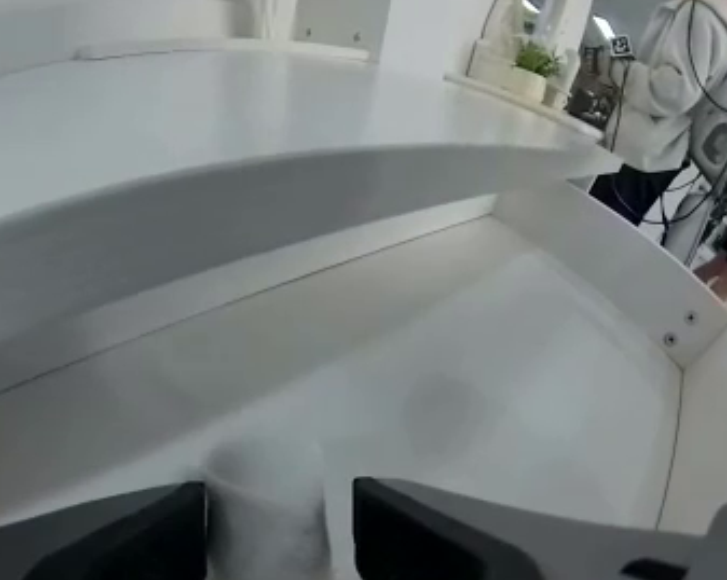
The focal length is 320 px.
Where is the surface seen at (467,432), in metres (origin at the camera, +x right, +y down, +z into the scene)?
(0.059, 0.075, 0.170)

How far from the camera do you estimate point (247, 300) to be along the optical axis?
198 millimetres

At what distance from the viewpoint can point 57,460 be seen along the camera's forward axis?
3.51 inches

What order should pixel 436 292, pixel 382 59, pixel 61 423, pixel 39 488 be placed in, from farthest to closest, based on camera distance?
pixel 382 59
pixel 436 292
pixel 61 423
pixel 39 488

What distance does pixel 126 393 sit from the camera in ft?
0.41

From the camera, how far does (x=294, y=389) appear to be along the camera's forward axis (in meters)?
0.16

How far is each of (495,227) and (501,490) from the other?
0.32 metres

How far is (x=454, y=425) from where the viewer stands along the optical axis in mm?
171

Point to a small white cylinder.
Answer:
(268, 533)

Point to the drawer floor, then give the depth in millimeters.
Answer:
[514,404], 195 millimeters

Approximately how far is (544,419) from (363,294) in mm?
144

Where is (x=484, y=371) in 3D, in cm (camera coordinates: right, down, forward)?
(7.9, 5.1, 20.9)

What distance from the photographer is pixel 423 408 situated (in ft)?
0.57

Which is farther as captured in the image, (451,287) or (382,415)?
(451,287)

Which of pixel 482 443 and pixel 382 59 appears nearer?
pixel 482 443

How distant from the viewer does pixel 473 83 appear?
97.1 cm

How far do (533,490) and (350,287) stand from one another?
6.64 inches

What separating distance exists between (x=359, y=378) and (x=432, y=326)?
2.94 inches

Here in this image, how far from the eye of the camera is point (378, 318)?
220 millimetres
